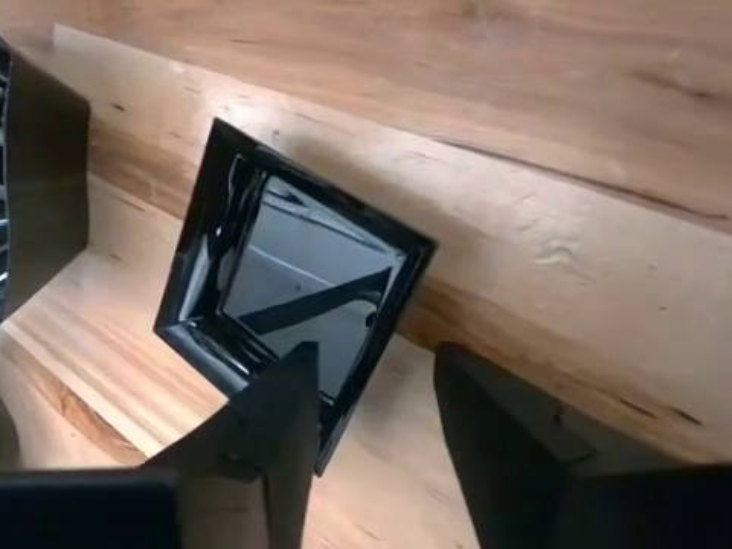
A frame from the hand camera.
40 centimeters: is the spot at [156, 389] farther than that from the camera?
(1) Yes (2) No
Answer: (2)
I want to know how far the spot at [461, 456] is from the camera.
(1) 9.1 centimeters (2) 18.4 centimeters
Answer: (1)
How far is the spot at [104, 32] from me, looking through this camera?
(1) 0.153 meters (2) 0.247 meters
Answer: (1)
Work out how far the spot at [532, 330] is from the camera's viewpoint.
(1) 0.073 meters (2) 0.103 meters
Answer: (2)
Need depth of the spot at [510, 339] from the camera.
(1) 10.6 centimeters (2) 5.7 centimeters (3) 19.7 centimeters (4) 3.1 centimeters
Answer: (1)
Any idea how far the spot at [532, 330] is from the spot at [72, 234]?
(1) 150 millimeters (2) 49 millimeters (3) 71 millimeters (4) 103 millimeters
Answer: (1)
